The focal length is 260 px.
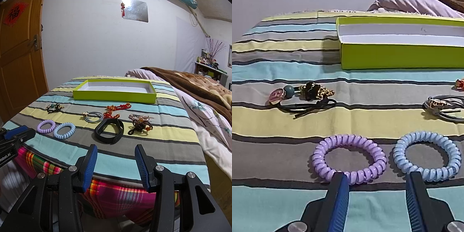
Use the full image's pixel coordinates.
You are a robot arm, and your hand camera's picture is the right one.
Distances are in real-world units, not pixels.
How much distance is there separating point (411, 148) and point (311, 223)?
13.5cm

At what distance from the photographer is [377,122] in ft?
0.770

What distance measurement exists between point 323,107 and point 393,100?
0.074 m

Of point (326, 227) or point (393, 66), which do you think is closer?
point (326, 227)

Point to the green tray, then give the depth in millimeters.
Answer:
(430, 57), 318 millimeters

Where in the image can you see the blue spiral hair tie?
(427, 156)

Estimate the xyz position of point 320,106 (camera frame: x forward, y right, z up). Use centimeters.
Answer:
(25.2, -2.8, 0.9)

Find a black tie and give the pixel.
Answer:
(304, 97)

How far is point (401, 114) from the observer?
0.800 feet

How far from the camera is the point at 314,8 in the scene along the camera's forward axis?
1396 millimetres

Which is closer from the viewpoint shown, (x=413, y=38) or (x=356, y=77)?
(x=356, y=77)

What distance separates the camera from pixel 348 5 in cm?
148.7

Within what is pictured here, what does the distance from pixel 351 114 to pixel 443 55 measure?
16.2 cm

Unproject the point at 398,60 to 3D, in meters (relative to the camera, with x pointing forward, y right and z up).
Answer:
(0.318, 0.064, 0.071)

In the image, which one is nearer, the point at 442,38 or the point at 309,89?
the point at 309,89

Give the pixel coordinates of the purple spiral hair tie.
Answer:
(349, 158)

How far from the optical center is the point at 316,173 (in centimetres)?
18.2

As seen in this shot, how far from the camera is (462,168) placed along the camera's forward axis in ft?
0.591

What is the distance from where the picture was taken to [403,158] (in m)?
0.184

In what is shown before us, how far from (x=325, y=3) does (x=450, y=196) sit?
4.803 ft

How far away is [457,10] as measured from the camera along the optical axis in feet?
2.465

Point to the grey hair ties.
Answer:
(452,107)
